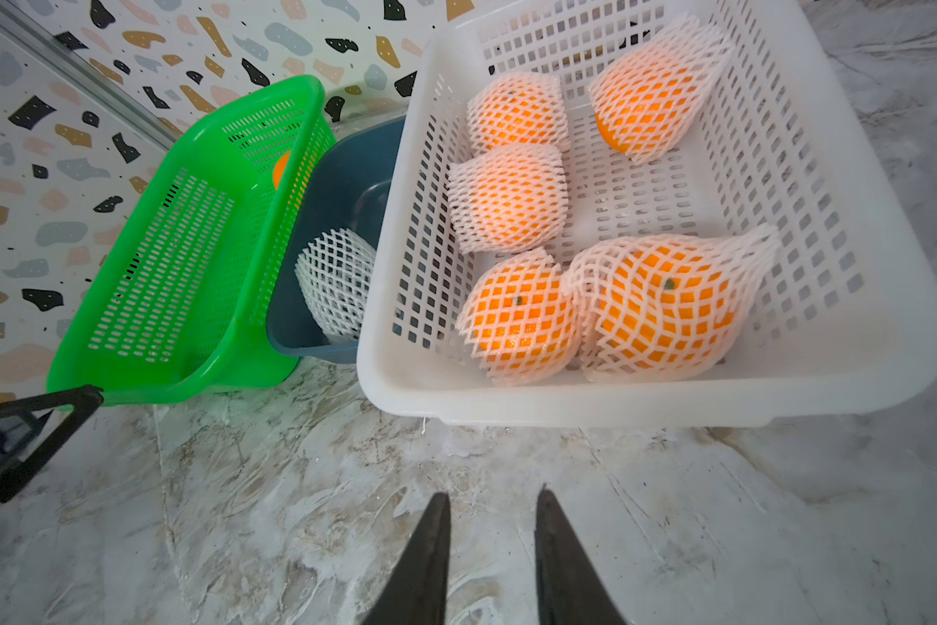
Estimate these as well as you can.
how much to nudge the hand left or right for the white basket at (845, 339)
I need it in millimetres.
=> 150 to the right
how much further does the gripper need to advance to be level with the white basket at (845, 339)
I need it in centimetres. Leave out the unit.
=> 6.7
